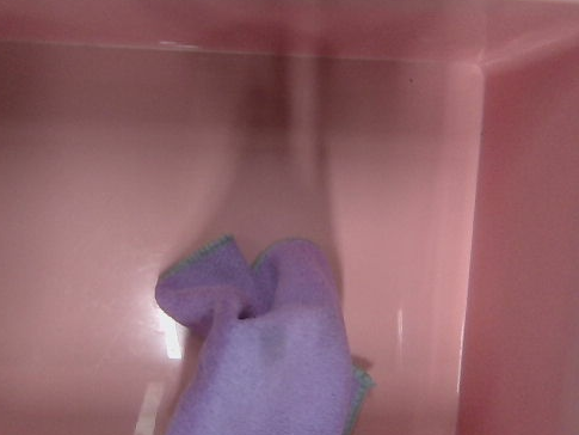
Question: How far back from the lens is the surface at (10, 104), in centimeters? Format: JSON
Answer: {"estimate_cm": 27.5}

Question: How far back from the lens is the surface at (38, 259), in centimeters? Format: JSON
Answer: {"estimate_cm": 28.7}

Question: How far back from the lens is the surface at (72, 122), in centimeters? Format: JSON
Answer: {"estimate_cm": 28.0}

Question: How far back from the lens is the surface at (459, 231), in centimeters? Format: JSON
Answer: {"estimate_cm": 31.3}

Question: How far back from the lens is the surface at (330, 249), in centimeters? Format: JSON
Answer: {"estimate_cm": 30.6}

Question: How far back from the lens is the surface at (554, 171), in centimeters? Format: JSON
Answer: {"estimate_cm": 25.4}

